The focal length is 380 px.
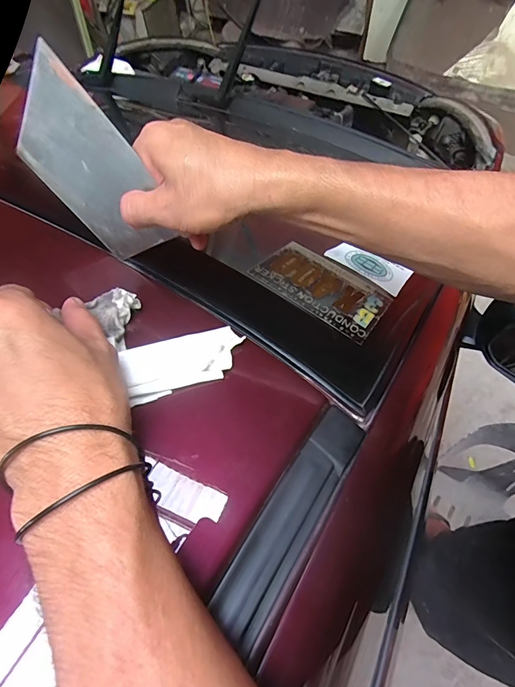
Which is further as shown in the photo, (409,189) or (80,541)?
(409,189)

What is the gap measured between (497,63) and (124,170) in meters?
2.737

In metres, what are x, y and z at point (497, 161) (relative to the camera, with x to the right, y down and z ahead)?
(0.715, -0.540, 1.103)

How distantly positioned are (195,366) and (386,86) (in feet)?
4.960

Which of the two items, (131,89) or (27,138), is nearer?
(27,138)

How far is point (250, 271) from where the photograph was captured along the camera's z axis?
0.378 meters

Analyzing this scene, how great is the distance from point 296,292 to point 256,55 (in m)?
1.499

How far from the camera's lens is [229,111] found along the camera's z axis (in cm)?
103.1

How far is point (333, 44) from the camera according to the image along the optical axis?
2.320 metres

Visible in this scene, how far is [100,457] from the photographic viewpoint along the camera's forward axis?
0.592 feet

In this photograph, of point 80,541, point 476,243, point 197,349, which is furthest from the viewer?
point 197,349

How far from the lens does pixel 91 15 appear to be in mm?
1938

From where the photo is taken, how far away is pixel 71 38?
5.942 feet

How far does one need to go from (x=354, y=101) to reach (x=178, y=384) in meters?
1.472

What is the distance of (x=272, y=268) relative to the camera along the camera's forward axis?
0.390 meters

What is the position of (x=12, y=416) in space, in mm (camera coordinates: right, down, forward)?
(-116, 35, 182)

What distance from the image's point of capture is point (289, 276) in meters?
0.388

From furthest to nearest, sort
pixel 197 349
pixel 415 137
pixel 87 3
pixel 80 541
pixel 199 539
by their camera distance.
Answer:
pixel 87 3 > pixel 415 137 > pixel 199 539 > pixel 197 349 > pixel 80 541

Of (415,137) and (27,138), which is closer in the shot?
(27,138)

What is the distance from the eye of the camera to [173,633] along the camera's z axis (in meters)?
0.155

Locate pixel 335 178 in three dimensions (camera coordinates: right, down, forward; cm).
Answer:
(5.1, -10.6, 24.2)

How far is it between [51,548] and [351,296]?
0.323 m

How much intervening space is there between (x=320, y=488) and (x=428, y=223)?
0.192m
